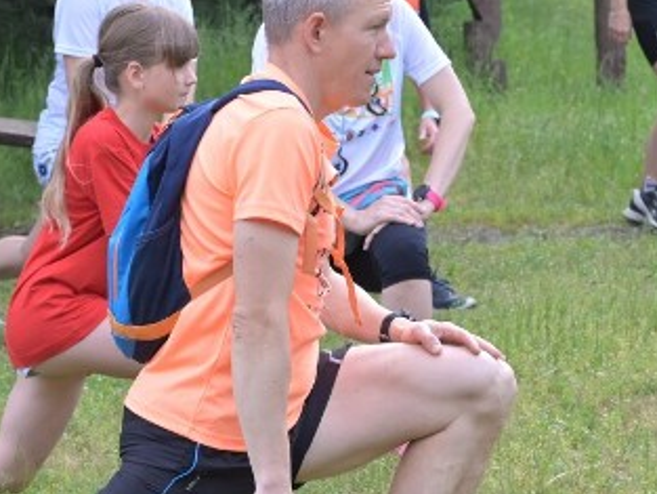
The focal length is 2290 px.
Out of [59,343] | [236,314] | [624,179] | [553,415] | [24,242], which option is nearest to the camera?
[236,314]

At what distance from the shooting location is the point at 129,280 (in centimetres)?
467

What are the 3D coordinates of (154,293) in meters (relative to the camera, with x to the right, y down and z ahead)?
(-0.36, 0.09, 4.66)

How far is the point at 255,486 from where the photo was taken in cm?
450

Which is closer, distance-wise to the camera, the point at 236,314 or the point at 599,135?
the point at 236,314

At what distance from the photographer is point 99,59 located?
226 inches

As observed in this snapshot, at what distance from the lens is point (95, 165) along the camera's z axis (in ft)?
18.5

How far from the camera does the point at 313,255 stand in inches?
182

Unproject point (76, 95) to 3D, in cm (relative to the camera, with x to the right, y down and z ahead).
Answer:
(-64, -38, 578)

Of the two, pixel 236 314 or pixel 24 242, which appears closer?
pixel 236 314

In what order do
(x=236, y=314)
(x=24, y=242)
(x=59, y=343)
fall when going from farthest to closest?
(x=24, y=242), (x=59, y=343), (x=236, y=314)

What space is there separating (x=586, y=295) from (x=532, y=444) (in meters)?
2.10

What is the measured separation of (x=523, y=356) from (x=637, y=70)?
8.18m

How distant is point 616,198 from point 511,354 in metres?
3.72

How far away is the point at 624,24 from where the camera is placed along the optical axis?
35.5ft

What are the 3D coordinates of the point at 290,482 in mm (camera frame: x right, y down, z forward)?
(-73, 455, 4417)

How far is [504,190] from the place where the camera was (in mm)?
11928

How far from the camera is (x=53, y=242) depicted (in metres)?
5.90

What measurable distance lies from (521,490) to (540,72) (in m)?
9.44

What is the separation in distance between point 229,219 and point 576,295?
4.70 m

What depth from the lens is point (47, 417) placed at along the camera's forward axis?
5.96 metres

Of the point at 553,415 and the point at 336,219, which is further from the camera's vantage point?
the point at 553,415

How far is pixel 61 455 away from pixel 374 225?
1237mm
